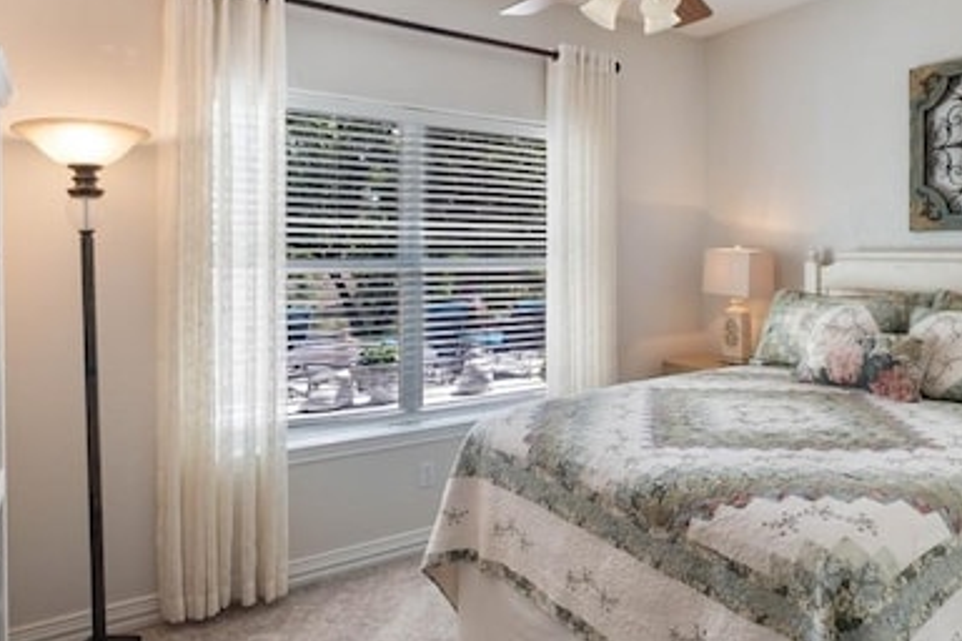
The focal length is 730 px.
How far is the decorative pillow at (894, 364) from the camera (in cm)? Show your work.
Opposite edges: (892, 334), (892, 400)
Real span ≈ 24.1 cm
Span in the image = 400 - 334 = 66 px
Depth = focal length × real span / span in the image = 730 × 24.1 / 66 = 266.6 cm
